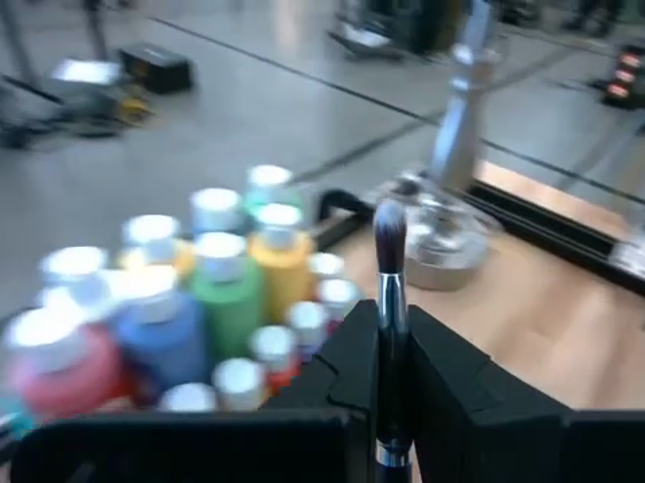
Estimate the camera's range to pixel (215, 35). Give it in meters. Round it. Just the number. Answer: 4.2
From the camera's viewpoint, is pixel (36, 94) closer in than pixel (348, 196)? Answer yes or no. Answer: No.
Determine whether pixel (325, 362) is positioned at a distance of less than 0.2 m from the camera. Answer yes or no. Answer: Yes.
